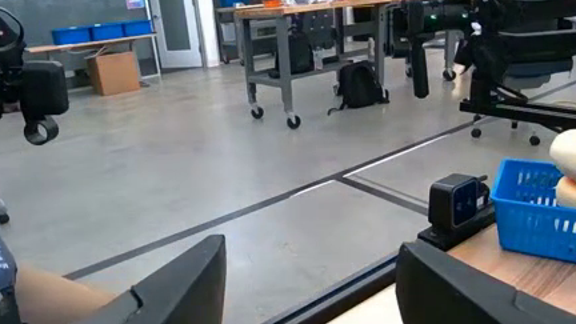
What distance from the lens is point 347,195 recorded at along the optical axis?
8.132 feet

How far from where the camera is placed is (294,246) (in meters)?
2.00

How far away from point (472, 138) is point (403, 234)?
1547mm

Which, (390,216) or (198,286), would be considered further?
(390,216)

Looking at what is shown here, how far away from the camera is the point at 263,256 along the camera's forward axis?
1.93 m

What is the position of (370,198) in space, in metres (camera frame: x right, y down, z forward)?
(0.453, 0.202, 2.424)

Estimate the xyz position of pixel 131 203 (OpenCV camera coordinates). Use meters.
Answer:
(-0.922, 0.243, 2.509)

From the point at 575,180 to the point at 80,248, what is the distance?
83.48 inches

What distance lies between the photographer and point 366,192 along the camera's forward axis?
2482mm

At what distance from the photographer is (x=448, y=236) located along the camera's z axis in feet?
1.44

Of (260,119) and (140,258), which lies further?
(260,119)

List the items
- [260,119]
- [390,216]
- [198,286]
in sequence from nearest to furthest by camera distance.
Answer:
1. [198,286]
2. [390,216]
3. [260,119]

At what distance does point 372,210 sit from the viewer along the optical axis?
2.29 meters

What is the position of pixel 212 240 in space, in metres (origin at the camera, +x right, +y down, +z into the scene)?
(-0.017, 0.018, 0.099)

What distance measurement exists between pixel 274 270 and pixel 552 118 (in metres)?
1.29

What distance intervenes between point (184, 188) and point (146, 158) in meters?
0.79

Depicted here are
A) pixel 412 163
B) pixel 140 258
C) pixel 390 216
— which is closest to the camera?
pixel 140 258

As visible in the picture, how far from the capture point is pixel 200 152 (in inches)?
130.48

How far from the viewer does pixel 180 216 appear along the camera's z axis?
2318mm

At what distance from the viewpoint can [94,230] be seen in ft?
7.30

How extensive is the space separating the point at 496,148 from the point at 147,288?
3286 mm

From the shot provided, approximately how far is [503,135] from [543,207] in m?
3.21

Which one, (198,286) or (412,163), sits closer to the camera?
(198,286)
